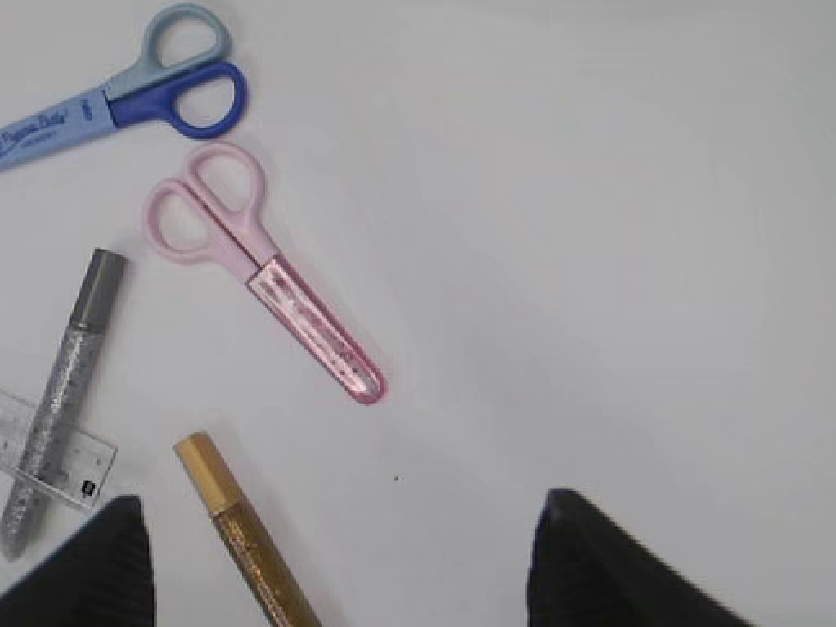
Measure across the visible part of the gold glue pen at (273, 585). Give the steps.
Physical size: about 1.7 cm
Opposite edges: (255, 596), (293, 574)
Apparent size = sqrt((293 - 255)^2 + (596 - 574)^2) = 44 px
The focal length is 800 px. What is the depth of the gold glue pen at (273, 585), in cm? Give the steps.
Distance = focal length * physical size / apparent size = 800 * 1.7 / 44 = 30.9 cm
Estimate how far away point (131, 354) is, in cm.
32.7
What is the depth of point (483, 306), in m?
0.31
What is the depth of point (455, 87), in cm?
31.1
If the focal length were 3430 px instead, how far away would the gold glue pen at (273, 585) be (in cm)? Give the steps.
Distance = focal length * physical size / apparent size = 3430 * 1.7 / 44 = 132.5 cm
